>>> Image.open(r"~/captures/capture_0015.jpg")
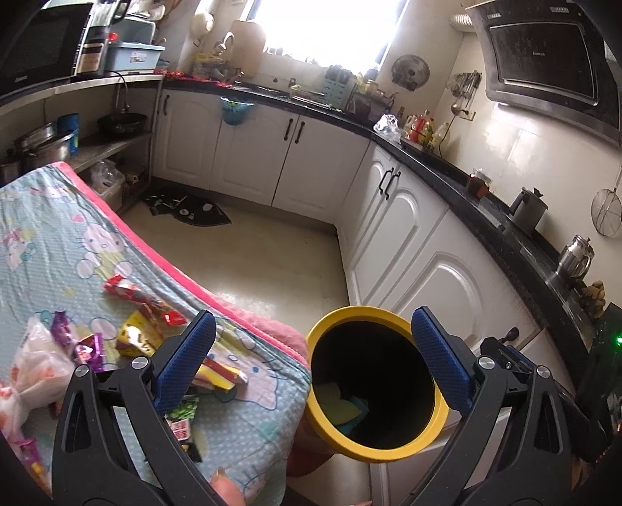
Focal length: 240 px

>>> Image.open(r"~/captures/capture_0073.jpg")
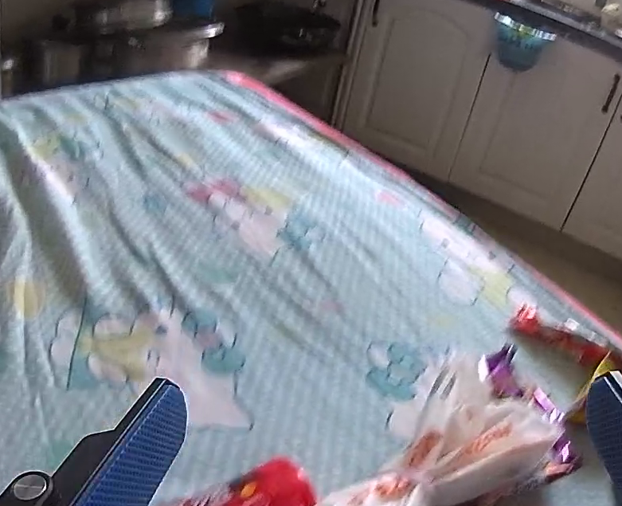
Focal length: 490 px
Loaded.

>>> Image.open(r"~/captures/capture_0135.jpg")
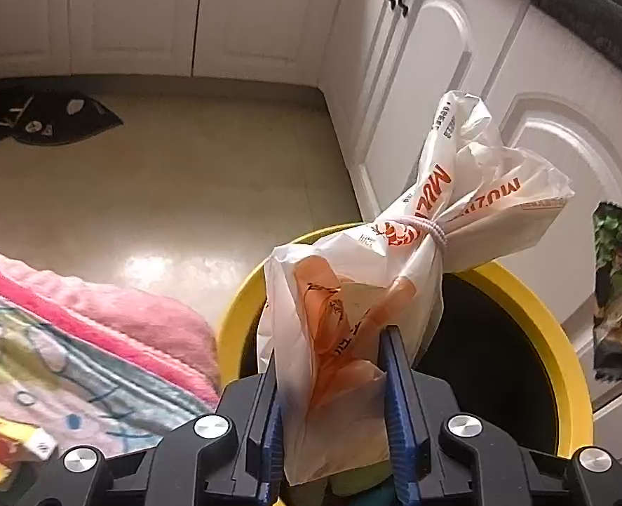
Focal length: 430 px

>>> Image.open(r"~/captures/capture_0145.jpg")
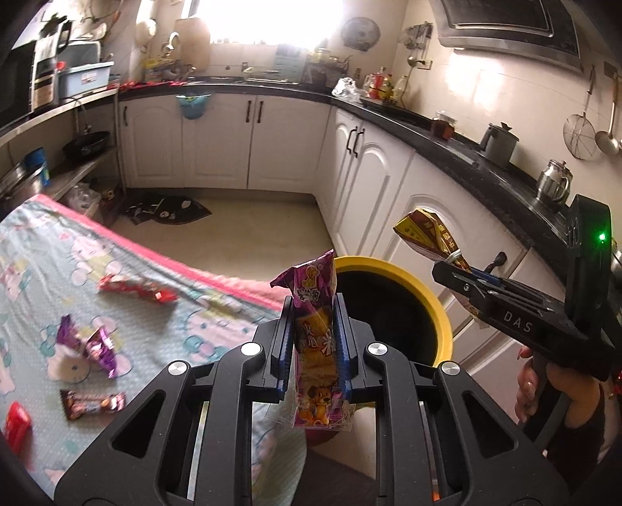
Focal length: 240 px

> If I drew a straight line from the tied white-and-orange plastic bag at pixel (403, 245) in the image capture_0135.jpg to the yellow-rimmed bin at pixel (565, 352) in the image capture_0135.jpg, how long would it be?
About 24.4 centimetres, straight-line.
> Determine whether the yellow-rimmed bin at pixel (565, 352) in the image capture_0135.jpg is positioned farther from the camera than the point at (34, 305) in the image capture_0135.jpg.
Yes.
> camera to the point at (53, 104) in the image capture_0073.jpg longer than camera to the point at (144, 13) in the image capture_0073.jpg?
No.
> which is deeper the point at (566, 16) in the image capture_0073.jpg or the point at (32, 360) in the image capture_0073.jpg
I'd go with the point at (566, 16) in the image capture_0073.jpg.
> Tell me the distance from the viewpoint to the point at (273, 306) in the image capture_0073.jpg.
It's about 32.5 centimetres away.
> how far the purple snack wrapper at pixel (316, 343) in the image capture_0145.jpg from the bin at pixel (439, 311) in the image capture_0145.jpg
roughly 35.9 centimetres
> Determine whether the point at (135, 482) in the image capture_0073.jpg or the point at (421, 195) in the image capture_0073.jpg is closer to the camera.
Looks like the point at (135, 482) in the image capture_0073.jpg.
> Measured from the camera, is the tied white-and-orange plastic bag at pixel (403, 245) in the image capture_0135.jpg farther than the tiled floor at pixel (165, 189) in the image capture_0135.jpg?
No.
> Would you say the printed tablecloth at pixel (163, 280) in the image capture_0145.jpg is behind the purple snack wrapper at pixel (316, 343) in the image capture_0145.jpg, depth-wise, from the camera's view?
Yes.
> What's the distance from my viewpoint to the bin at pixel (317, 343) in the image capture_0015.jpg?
The depth is 33.0 centimetres.
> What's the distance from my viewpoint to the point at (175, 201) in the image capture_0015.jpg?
Roughly 128.5 centimetres.
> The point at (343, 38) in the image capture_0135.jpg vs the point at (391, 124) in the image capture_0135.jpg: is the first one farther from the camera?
Yes.
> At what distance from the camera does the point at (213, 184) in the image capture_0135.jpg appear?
Estimated at 111.2 centimetres.
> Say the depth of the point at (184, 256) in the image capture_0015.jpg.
103.4 centimetres or so.
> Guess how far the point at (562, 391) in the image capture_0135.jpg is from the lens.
I'd say 27.7 centimetres.
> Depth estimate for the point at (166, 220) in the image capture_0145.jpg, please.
Approximately 118.8 centimetres.
